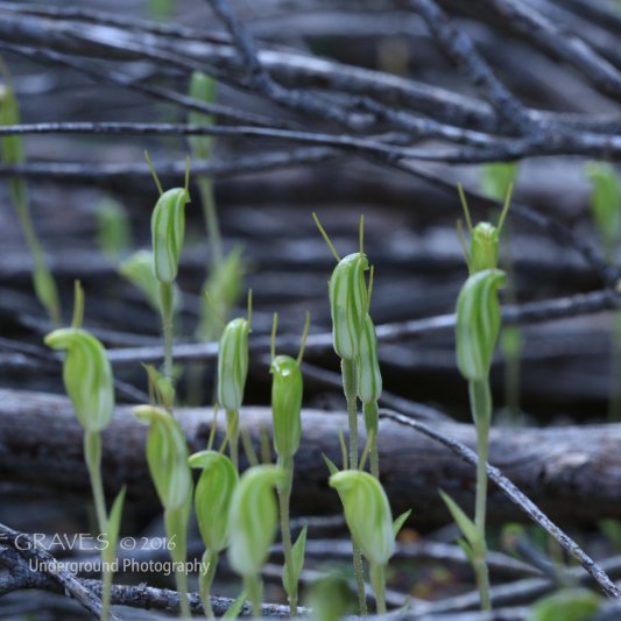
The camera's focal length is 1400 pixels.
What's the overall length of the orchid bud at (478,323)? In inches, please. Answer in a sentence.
The span of the orchid bud at (478,323) along its longest direction is 0.6 inches.
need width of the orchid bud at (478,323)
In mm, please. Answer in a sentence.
Measured across, the orchid bud at (478,323) comes to 5 millimeters.
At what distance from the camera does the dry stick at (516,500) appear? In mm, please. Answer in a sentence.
Seen from the camera, the dry stick at (516,500) lies at a depth of 204 millimeters.
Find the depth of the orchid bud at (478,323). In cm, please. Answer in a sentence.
The orchid bud at (478,323) has a depth from the camera of 17.6 centimeters.
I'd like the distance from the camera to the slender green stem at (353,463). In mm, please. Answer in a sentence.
The camera is separated from the slender green stem at (353,463) by 198 millimeters.
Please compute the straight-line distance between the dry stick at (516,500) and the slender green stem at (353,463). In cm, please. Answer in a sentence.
The vector from the dry stick at (516,500) to the slender green stem at (353,463) has a length of 2.5 centimeters.
